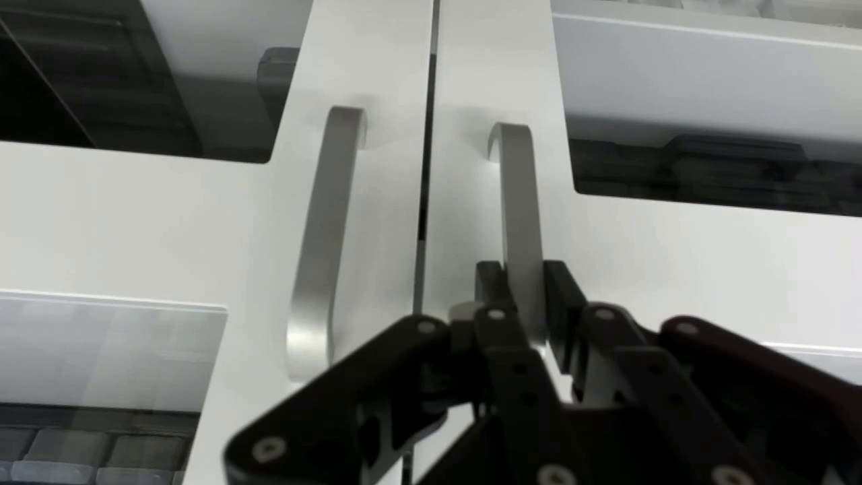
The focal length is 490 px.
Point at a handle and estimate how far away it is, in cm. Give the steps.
Position in the image: (310, 317)
Endpoints: (302, 240), (342, 246)
Apparent span = √((342 - 302)² + (246 - 240)²) = 40 px
True span ≈ 1.3 cm
Depth = focal length · true span / apparent span = 490 · 1.3 / 40 = 15.9 cm
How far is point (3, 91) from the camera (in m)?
0.374
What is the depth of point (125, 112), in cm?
39.8
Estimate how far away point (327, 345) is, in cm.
15.3
